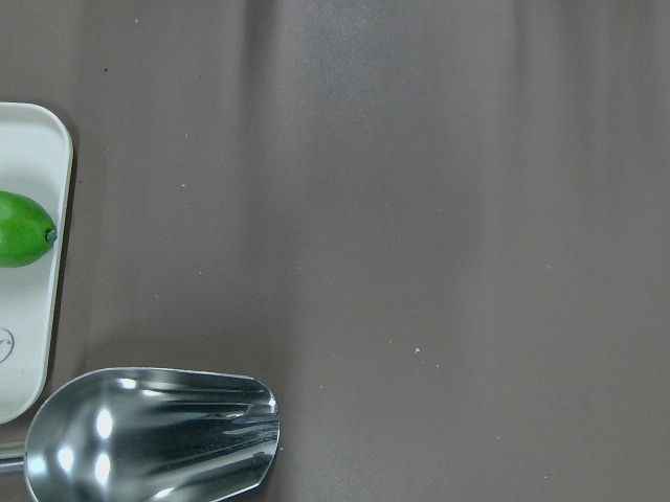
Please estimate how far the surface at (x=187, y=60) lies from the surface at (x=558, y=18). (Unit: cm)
27.8 centimetres.
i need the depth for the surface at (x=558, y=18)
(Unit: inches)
14.2 inches.
